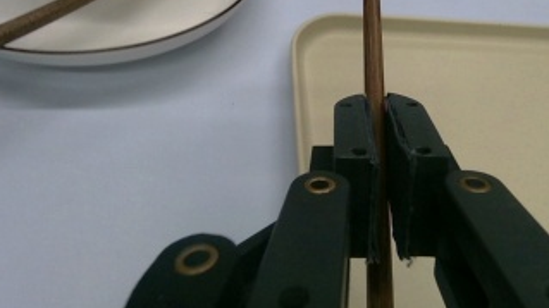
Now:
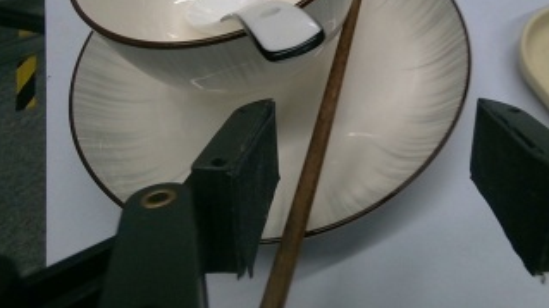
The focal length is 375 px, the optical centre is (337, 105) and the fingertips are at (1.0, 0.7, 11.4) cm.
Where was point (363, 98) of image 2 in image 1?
[156, 17]
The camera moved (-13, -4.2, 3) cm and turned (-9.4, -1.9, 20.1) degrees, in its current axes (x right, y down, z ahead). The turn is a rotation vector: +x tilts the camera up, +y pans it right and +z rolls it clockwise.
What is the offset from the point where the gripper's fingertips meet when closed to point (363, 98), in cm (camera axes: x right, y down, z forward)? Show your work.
Same point in image 1: (156, 17)
Lens distortion: small
Without the rotation = (156, 17) rotated by (9.4, 1.9, -20.1) degrees = (134, 21)
Disparity in x = 134 - 363 = -229 px
Pixels from centre = 134 - 337 = -203 px
Depth = (focal length * move right - pixels from centre * move ahead) / disparity = (375 * (-13) - (-203) * 3) / (-229) = (-4875 - (-609)) / (-229) = -4266 / (-229) = 18.6 cm
Right of the camera = (x - centre x) * depth / focal length = (363 - 337) * 18.6 / 375 = 1.3 cm
Down from the camera = (y - centre y) * depth / focal length = (98 - 105) * 18.6 / 375 = -0.3 cm
Offset = (right, down, depth) - fingertips = (1.3, -0.3, 18.6) - (1.0, 0.7, 11.4) = (0.3, -1.0, 7.2) cm
Is that point where the fingertips would close? no
